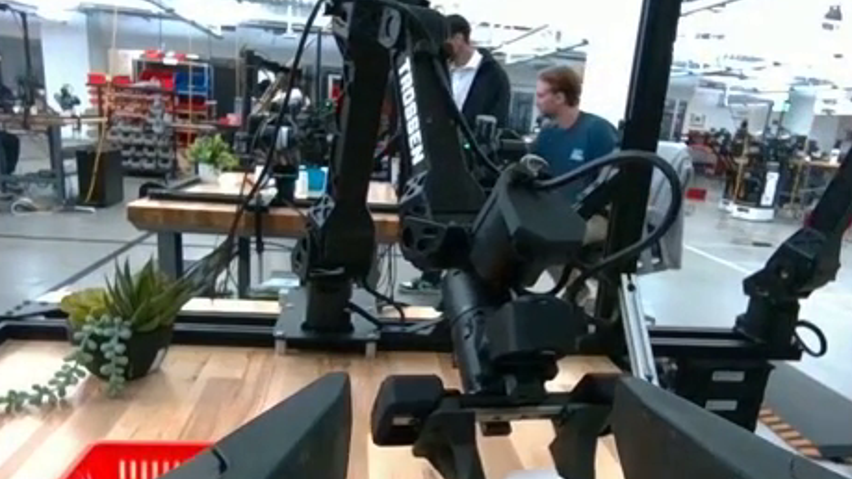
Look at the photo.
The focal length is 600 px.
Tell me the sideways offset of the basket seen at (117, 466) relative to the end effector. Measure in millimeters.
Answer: left 222
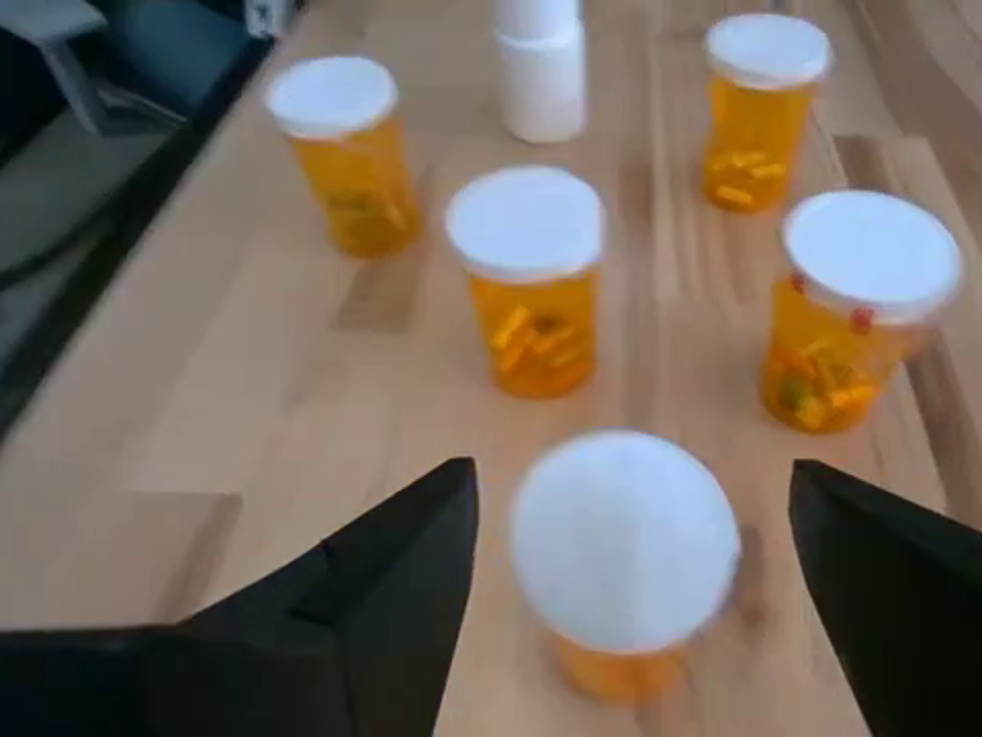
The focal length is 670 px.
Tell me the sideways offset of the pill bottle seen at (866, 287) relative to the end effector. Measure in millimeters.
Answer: right 62
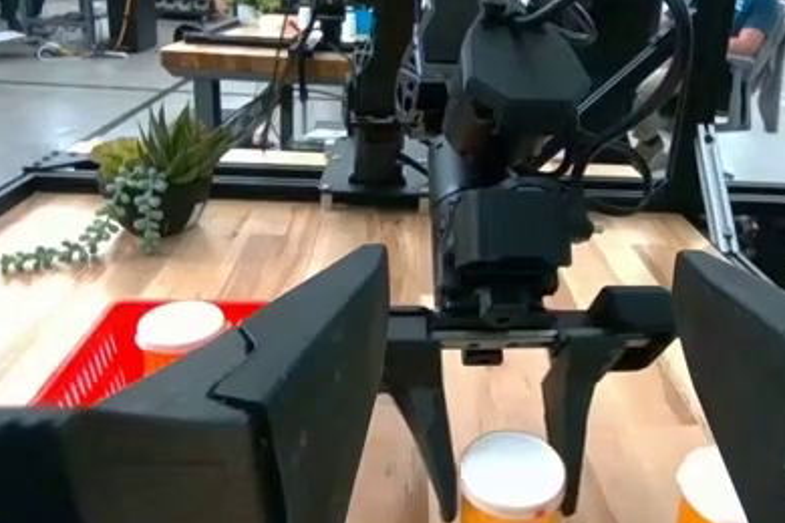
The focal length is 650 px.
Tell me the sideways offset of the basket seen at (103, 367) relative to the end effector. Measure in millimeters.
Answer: left 223
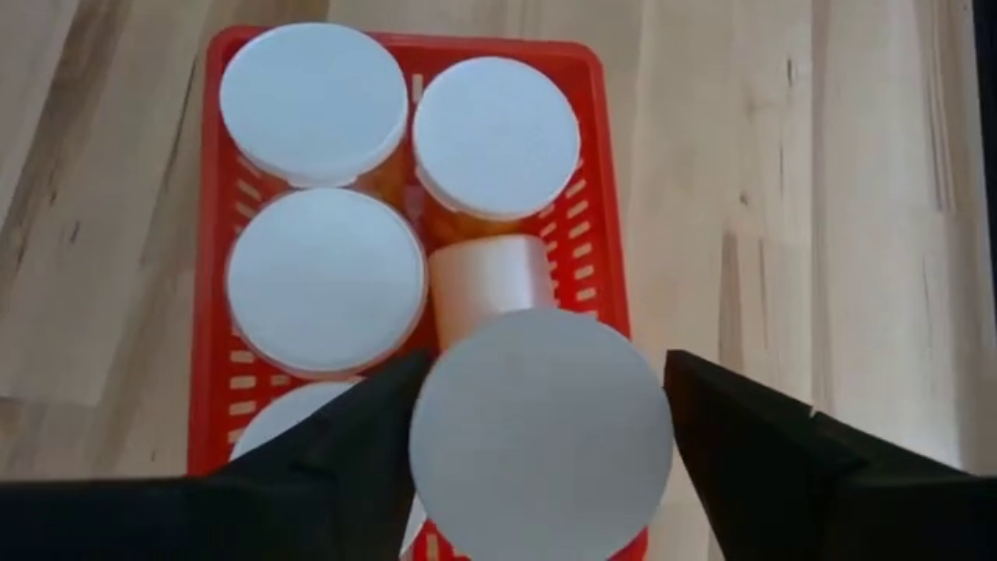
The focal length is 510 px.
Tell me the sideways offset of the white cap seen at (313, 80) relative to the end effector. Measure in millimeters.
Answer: left 60
